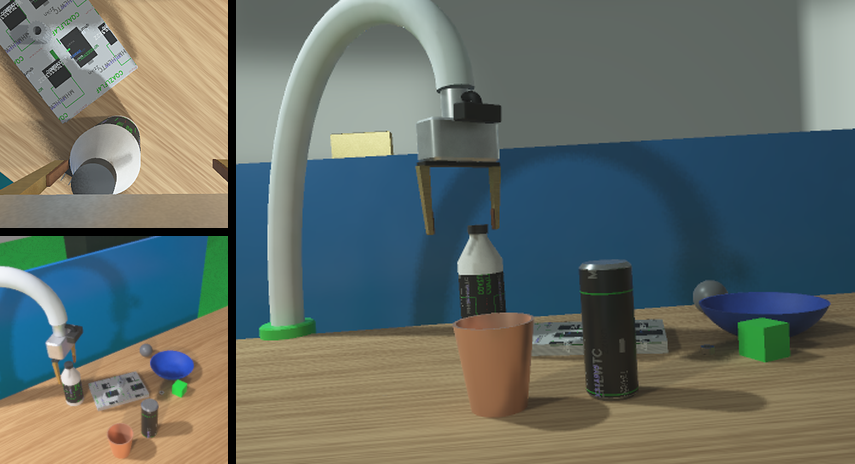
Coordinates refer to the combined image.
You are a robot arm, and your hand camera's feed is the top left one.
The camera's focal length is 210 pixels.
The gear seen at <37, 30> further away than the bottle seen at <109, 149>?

Yes.

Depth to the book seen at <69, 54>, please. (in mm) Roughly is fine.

300 mm.

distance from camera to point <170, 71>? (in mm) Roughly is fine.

299 mm.

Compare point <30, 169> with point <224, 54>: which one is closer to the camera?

Point <224, 54>.

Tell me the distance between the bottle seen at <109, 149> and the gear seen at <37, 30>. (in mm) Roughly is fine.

212 mm.

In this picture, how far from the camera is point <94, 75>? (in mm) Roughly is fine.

298 mm.

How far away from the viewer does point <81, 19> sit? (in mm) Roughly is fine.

294 mm.

